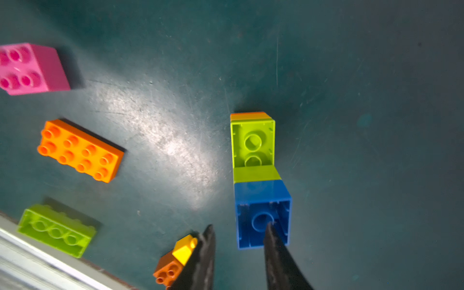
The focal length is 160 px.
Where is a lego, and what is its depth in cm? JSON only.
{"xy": [78, 150], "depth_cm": 15.5}
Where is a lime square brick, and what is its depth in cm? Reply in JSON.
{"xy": [47, 226], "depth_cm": 17.3}
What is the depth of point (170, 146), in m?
0.167
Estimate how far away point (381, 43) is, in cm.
14.4
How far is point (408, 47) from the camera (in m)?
0.146
